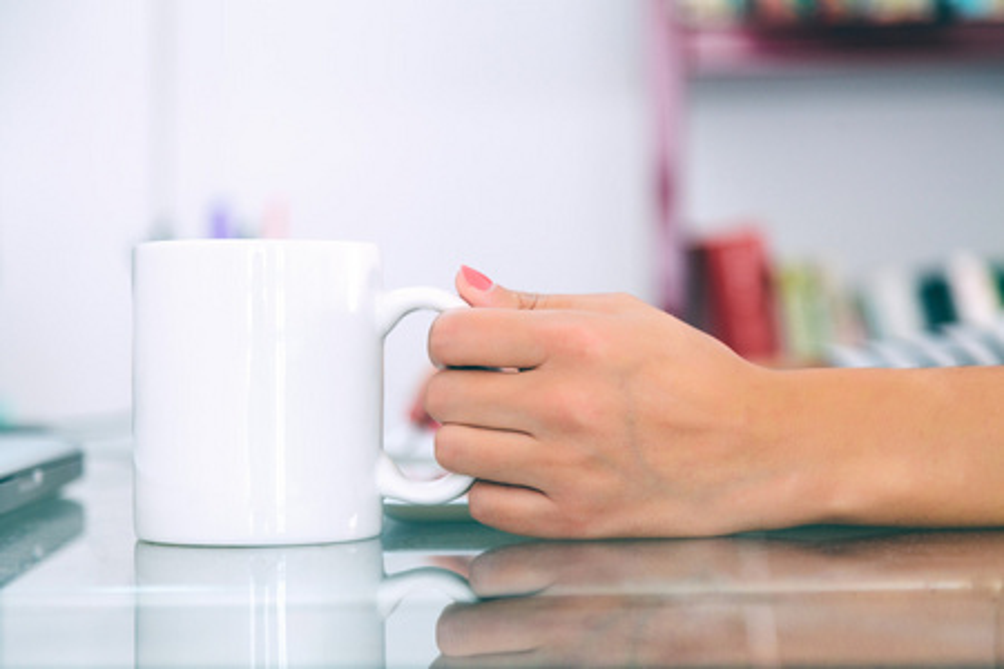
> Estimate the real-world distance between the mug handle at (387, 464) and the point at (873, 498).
I'd say 16.1 cm.
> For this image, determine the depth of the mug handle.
I'd estimate 55.5 cm.
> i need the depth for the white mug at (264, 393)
53.0 cm or so.
